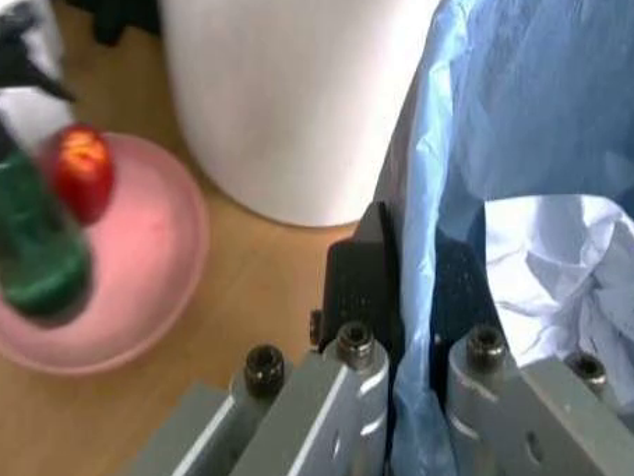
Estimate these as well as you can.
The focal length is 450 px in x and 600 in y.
> What's the distance to the pink saucer at (x=151, y=261) from the camera position?
(A) 32.0 centimetres
(B) 21.9 centimetres
(C) 46.8 centimetres
(C) 46.8 centimetres
> In terms of distance from the camera, does the point at (x=469, y=330) exceed the crinkly light-blue bag at (x=584, y=102)?
(A) Yes
(B) No
(B) No
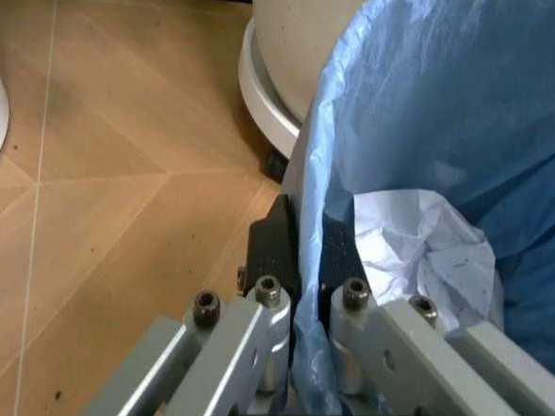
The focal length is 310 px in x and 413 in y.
> What's the distance to the point at (x=215, y=114) from the camera position?
(A) 35.9 centimetres
(B) 62.9 centimetres
(B) 62.9 centimetres
> In terms of distance from the camera, does the point at (x=38, y=335) exceed the point at (x=199, y=185)?
(A) No
(B) Yes
(A) No
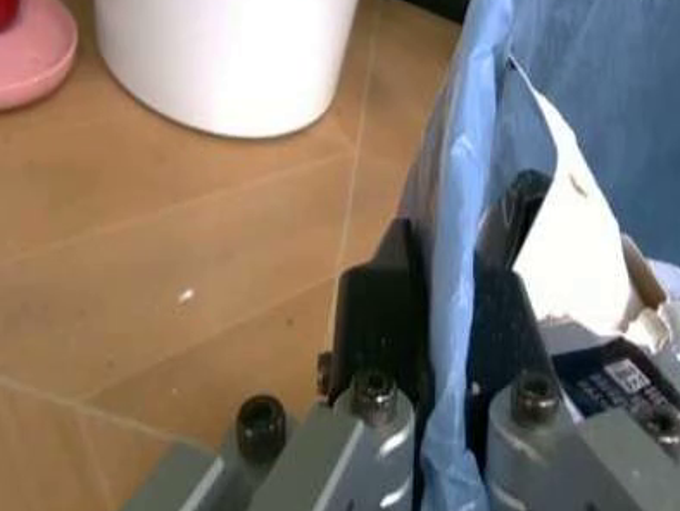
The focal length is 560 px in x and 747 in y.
> What's the distance to the point at (x=180, y=302) from the camera position?
(A) 18.7 centimetres
(B) 10.8 centimetres
(C) 55.6 centimetres
(D) 32.3 centimetres
(C) 55.6 centimetres
> In terms of distance from the camera, does the point at (x=159, y=6) exceed the point at (x=94, y=489)?
(A) Yes
(B) No
(A) Yes
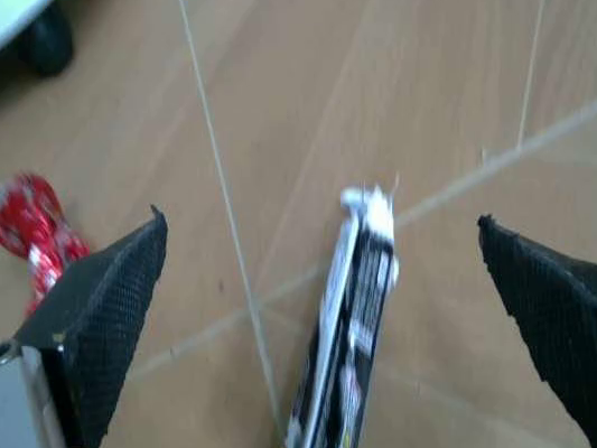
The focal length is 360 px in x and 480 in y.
> What's the distance to the wrapper at (x=348, y=333) from the camera position?
(A) 12.1 centimetres
(B) 6.9 centimetres
(C) 21.4 centimetres
(C) 21.4 centimetres
> In terms of distance from the camera, does the point at (x=486, y=122) exceed the point at (x=542, y=302)?
(A) Yes
(B) No
(A) Yes
